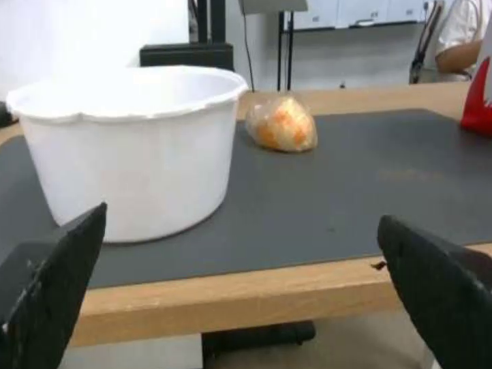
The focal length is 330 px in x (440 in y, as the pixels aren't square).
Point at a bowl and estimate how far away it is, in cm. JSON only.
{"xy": [133, 146], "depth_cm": 26.8}
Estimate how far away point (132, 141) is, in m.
0.266
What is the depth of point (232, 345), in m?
1.275
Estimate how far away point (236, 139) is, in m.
0.541
